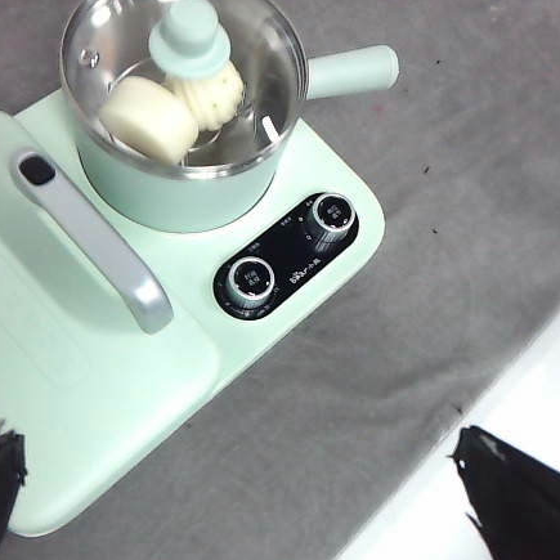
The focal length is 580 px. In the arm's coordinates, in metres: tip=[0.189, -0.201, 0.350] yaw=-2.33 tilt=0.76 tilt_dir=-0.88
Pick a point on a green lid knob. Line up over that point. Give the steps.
Green lid knob: at (189, 39)
Spot straight below the gripper: (195, 524)
Offset right in the picture ≈ -0.017 m
Offset up in the picture ≈ 0.253 m
Picture right, in the arm's axes = (cos(yaw), sin(yaw)) = (cos(-2.33), sin(-2.33)) = (-0.688, -0.725)
Picture up, in the arm's axes = (-sin(yaw), cos(yaw)) = (0.725, -0.688)
Move = offset right × picture right + offset up × picture up = -0.017 × (-0.688, -0.725) + 0.253 × (0.725, -0.688) = (0.195, -0.162) m
Target = tip + move = (0.189, -0.201) + (0.195, -0.162) = (0.384, -0.363) m
Distance to move = √(0.195² + (-0.162)²) = 0.254 m
Lined up before the move (within 0.02 m)? 0.254 ≥ 0.02, so no
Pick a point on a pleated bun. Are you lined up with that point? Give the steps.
Pleated bun: at (207, 90)
Spot straight below the gripper: (195, 524)
Offset right in the picture ≈ -0.004 m
Offset up in the picture ≈ 0.251 m
Picture right, in the arm's axes = (cos(yaw), sin(yaw)) = (cos(-2.33), sin(-2.33)) = (-0.688, -0.725)
Picture up, in the arm's axes = (-sin(yaw), cos(yaw)) = (0.725, -0.688)
Move = offset right × picture right + offset up × picture up = -0.004 × (-0.688, -0.725) + 0.251 × (0.725, -0.688) = (0.185, -0.170) m
Target = tip + move = (0.189, -0.201) + (0.185, -0.170) = (0.374, -0.371) m
Distance to move = √(0.185² + (-0.170)²) = 0.251 m
Lined up (within 0.02 m)? 0.251 ≥ 0.02, so no
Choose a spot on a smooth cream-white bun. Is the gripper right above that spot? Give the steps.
Smooth cream-white bun: at (151, 119)
Spot straight below the gripper: (195, 524)
Offset right in the picture ≈ -0.039 m
Offset up in the picture ≈ 0.233 m
Picture right, in the arm's axes = (cos(yaw), sin(yaw)) = (cos(-2.33), sin(-2.33)) = (-0.688, -0.725)
Picture up, in the arm's axes = (-sin(yaw), cos(yaw)) = (0.725, -0.688)
Move = offset right × picture right + offset up × picture up = -0.039 × (-0.688, -0.725) + 0.233 × (0.725, -0.688) = (0.196, -0.132) m
Target = tip + move = (0.189, -0.201) + (0.196, -0.132) = (0.385, -0.333) m
Distance to move = √(0.196² + (-0.132)²) = 0.236 m
Lined up (within 0.02 m)? 0.236 ≥ 0.02, so no
